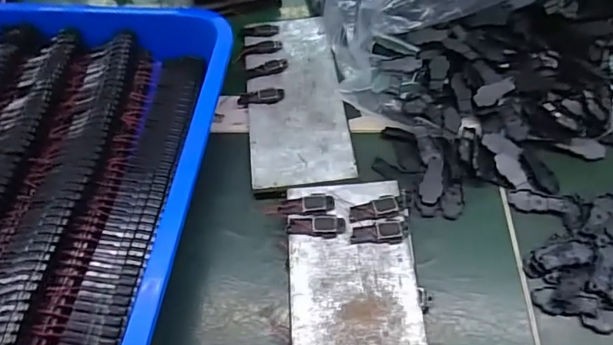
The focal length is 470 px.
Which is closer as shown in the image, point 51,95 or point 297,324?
point 297,324

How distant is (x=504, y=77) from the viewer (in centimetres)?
39.0

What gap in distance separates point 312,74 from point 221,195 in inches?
5.49

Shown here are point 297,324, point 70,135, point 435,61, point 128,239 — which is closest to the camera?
point 297,324

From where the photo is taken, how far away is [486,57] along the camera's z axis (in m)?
0.400

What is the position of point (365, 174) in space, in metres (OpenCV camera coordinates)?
(0.045, 0.001, 0.356)

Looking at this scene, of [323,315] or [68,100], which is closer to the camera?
[323,315]

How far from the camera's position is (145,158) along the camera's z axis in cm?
35.7

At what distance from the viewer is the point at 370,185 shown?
13.12 inches

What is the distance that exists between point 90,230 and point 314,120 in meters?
0.186

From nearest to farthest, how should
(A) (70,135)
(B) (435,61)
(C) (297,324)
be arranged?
(C) (297,324) → (A) (70,135) → (B) (435,61)

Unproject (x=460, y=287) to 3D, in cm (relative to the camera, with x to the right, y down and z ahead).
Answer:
(10.2, 7.6, 31.0)

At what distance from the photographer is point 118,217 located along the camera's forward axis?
325 mm

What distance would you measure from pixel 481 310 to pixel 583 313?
2.43 inches

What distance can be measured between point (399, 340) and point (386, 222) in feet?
0.252

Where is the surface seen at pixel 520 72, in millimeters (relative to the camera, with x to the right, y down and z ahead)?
(179, -84, 393)

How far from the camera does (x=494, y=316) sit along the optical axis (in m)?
0.297

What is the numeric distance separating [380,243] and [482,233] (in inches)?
3.14

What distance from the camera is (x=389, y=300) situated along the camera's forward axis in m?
0.288

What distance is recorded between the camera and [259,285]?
0.314 m

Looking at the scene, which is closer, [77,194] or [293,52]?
[77,194]

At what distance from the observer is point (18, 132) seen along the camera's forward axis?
34.5 centimetres

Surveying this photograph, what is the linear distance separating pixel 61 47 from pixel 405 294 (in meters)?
0.349
